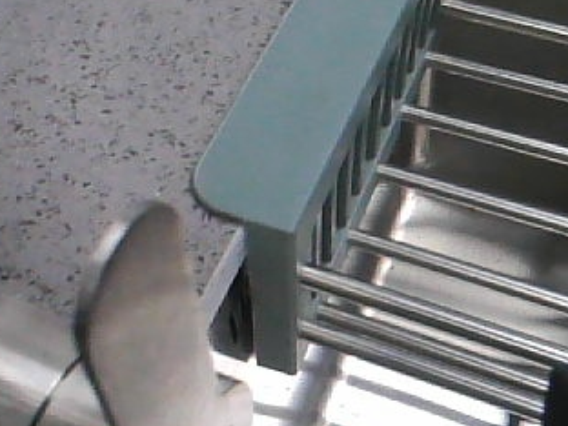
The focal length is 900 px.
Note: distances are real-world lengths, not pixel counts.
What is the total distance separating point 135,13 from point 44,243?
9.6cm

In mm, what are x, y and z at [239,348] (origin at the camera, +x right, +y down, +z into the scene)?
(-14, 44, 292)

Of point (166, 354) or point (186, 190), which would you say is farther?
point (186, 190)

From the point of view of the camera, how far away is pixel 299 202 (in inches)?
10.12

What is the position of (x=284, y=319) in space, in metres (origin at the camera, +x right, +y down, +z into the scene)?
(0.000, 0.033, 0.281)

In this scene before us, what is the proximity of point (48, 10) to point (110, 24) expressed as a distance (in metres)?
0.024

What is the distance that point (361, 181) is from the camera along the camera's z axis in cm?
33.1

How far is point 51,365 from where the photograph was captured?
0.161 meters

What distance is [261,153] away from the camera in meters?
0.268

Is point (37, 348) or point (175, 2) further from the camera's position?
point (175, 2)

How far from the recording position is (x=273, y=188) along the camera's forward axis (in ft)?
0.853

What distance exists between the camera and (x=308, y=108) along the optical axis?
280 millimetres

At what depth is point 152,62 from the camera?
29.2 cm

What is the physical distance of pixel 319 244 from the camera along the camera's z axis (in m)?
0.287

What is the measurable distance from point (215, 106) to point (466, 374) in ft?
0.388

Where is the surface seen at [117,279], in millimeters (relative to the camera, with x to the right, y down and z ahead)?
(-21, 9, 116)

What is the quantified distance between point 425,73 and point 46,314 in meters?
0.251

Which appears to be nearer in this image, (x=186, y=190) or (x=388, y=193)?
(x=186, y=190)

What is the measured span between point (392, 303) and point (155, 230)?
16.1 cm

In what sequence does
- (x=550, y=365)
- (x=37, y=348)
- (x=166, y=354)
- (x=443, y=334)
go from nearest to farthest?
(x=166, y=354) → (x=37, y=348) → (x=550, y=365) → (x=443, y=334)

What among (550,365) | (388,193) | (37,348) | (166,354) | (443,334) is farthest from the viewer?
(388,193)

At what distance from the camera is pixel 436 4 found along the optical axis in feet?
1.191

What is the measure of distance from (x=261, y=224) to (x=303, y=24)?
0.274 ft
